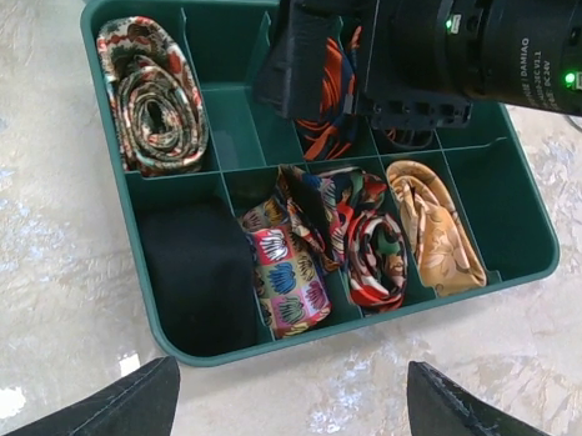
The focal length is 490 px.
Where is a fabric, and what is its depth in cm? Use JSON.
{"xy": [152, 89], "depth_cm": 32.3}
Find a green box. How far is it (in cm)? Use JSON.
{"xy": [222, 33], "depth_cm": 34.5}
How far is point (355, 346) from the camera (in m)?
0.38
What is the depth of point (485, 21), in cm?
18.6
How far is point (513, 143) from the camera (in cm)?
38.9
